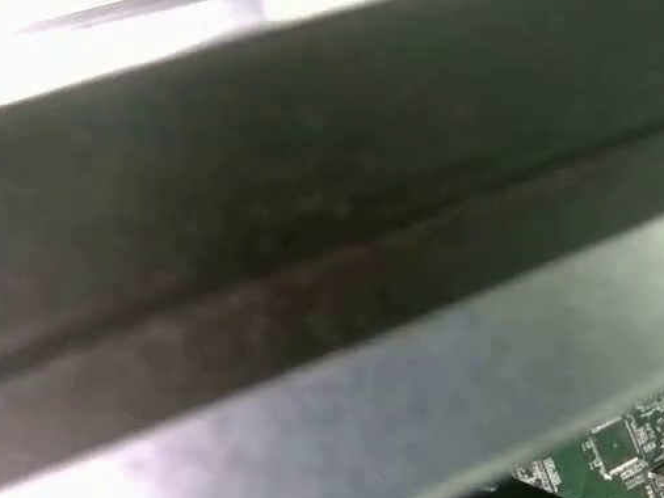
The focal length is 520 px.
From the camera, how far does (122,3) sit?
194 millimetres

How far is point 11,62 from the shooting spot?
18.7 cm

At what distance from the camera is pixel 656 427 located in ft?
0.619

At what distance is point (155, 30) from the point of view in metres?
0.196

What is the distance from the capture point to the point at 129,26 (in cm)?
19.5

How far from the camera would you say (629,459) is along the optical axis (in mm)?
185

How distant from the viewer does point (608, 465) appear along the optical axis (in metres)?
0.183

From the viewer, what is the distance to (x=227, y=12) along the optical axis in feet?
0.659
